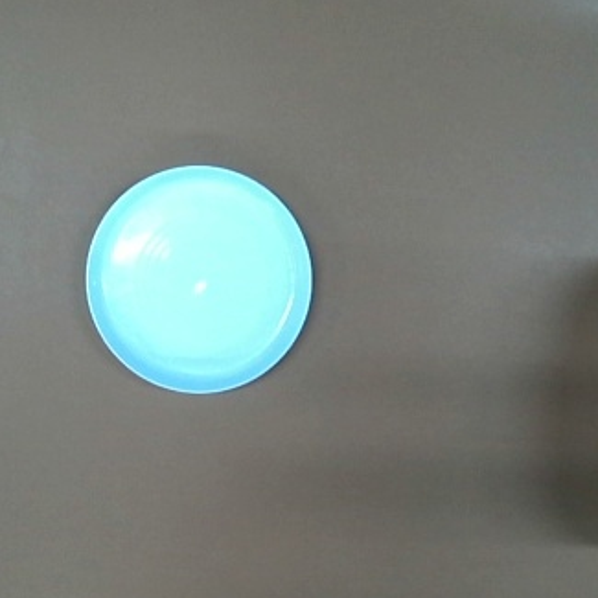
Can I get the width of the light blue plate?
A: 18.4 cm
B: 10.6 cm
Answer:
A
